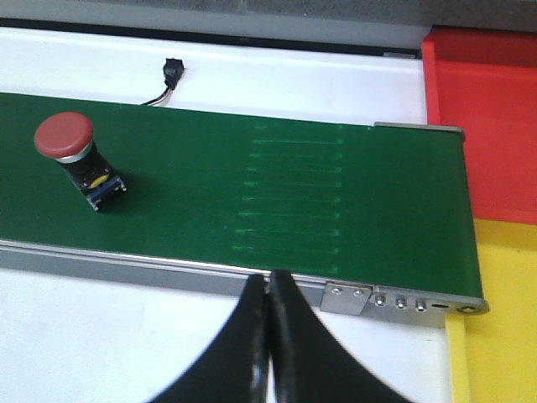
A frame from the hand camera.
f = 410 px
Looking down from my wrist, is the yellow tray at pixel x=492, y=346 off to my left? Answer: no
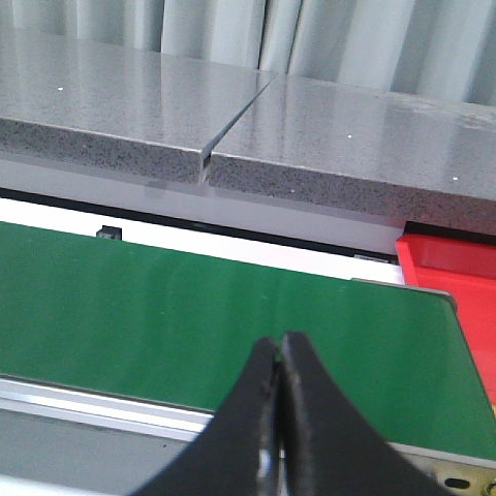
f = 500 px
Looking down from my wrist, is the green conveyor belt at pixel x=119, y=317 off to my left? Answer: yes
